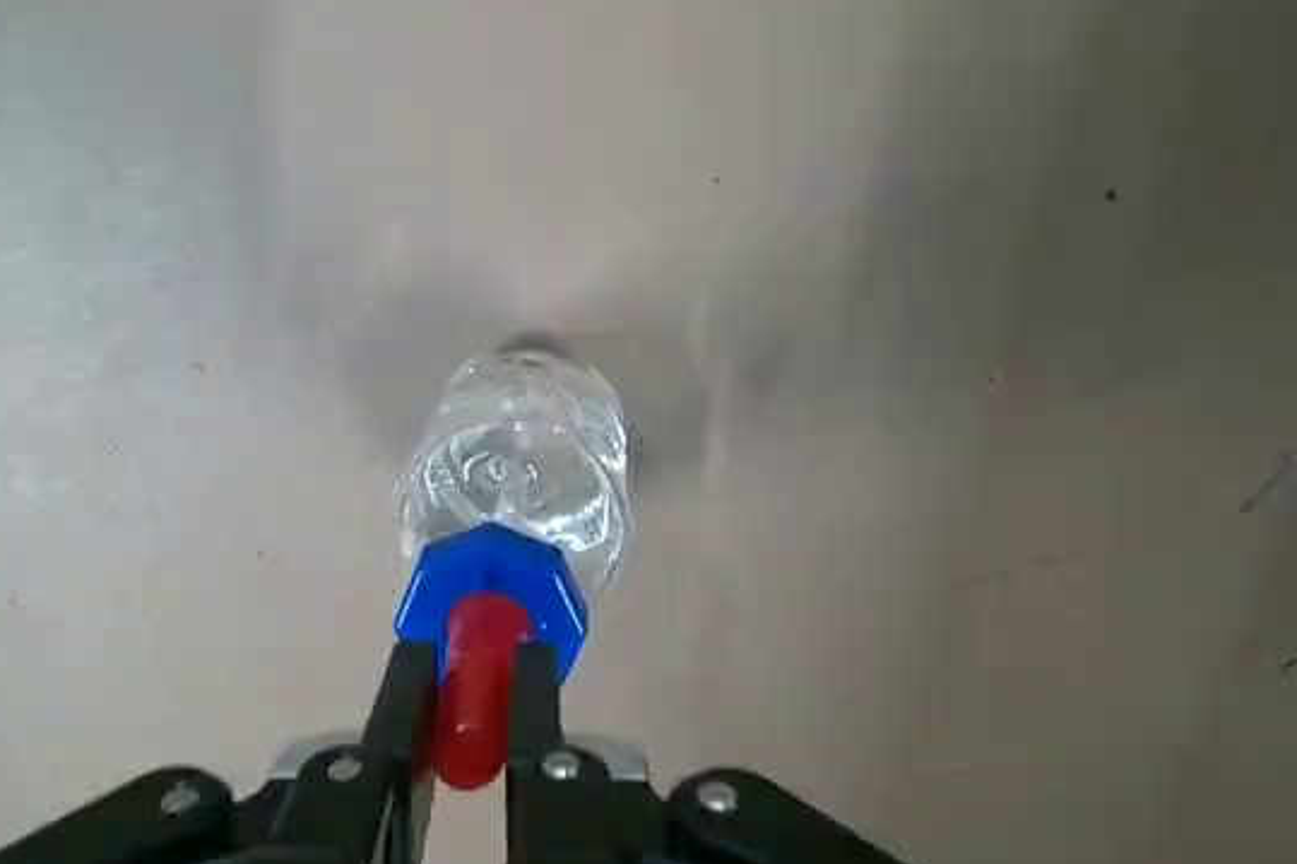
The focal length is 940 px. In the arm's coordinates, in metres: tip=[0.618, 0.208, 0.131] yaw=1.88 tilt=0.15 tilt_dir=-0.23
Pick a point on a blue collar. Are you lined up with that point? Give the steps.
Blue collar: pixel (494, 573)
Going straight down, the gripper lands at: (479, 689)
Offset right in the image: about 0.000 m
Offset up in the image: about 0.010 m
Image right, in the arm's axes = (cos(yaw), sin(yaw)) = (cos(1.88), sin(1.88)) = (-0.304, 0.953)
Image up, in the arm's axes = (-sin(yaw), cos(yaw)) = (-0.953, -0.304)
Move = offset right * image right + offset up * image up = 0.000 * (-0.304, 0.953) + 0.010 * (-0.953, -0.304) = (-0.010, -0.003) m
Goal = tip + move = (0.618, 0.208) + (-0.010, -0.003) = (0.608, 0.205) m
Distance to move = sqrt((-0.010)^2 + (-0.003)^2) = 0.010 m
Lined up (within 0.02 m)? 0.010 < 0.02, so yes
